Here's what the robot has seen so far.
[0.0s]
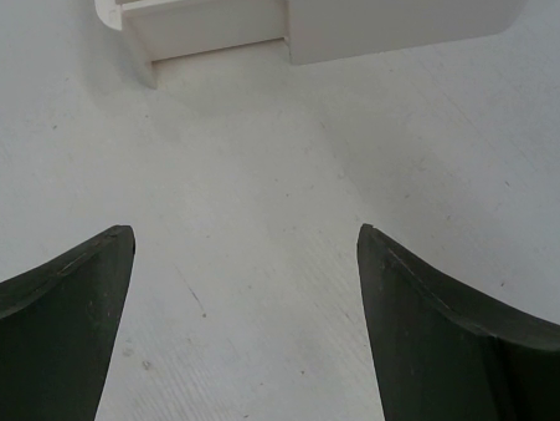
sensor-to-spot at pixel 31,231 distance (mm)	343
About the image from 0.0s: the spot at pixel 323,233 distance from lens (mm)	333
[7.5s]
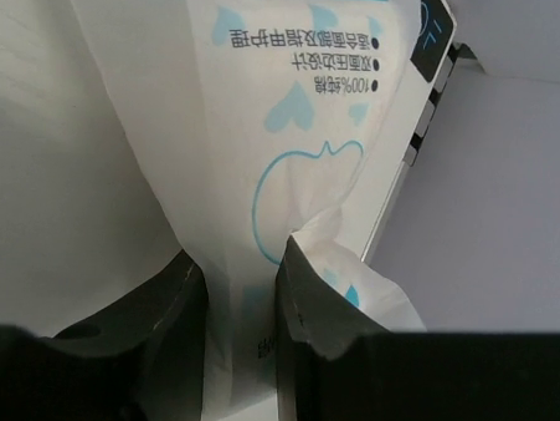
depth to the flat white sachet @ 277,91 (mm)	111
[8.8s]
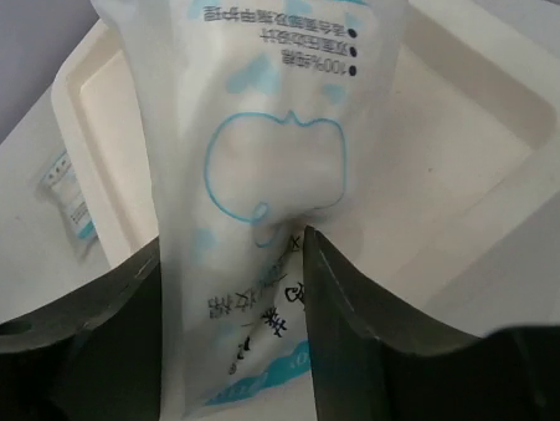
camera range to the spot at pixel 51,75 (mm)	780
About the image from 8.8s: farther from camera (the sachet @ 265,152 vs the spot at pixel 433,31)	spot at pixel 433,31
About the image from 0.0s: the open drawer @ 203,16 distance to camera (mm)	319
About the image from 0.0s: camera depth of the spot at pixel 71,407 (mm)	105
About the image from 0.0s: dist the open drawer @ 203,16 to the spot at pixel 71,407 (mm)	275
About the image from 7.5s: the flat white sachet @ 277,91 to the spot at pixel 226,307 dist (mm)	53
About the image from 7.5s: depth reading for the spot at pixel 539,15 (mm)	229
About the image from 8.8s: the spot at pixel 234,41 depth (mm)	119
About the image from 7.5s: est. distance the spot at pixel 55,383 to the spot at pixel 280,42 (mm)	88
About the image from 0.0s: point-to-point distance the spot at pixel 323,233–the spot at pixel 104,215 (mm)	155
